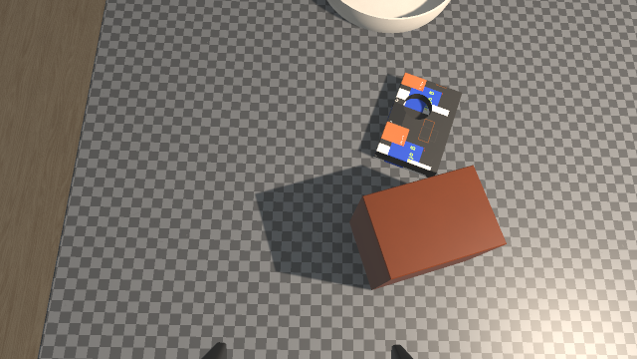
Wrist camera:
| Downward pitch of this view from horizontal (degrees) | 72° |
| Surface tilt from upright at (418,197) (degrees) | 90° |
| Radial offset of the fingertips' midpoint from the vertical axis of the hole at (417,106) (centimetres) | 21.3 cm |
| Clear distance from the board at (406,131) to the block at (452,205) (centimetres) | 1.6 cm |
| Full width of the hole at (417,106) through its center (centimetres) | 2.4 cm |
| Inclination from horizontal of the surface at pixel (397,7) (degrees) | 0° |
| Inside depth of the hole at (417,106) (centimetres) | 0.9 cm |
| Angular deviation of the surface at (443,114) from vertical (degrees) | 90° |
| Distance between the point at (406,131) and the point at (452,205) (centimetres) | 10.2 cm |
